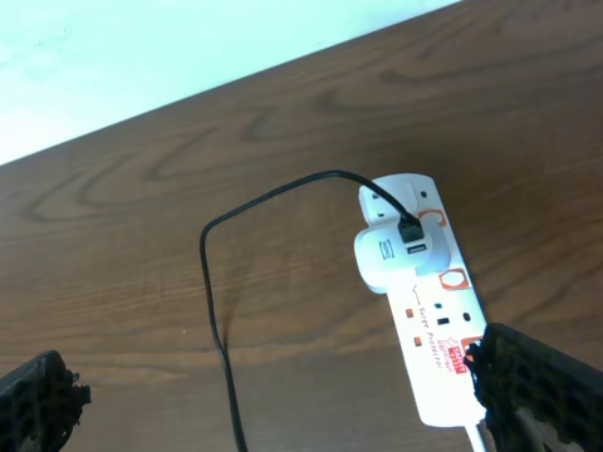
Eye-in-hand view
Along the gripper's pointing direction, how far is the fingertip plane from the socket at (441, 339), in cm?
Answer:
~17.4 centimeters
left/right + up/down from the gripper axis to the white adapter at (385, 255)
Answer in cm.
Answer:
9.6 centimeters right, then 8.2 centimeters down
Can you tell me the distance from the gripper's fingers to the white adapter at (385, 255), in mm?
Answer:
~241 millimeters
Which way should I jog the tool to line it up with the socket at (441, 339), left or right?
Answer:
Right
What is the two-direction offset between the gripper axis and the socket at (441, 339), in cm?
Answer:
13.8 centimeters right, then 13.8 centimeters down
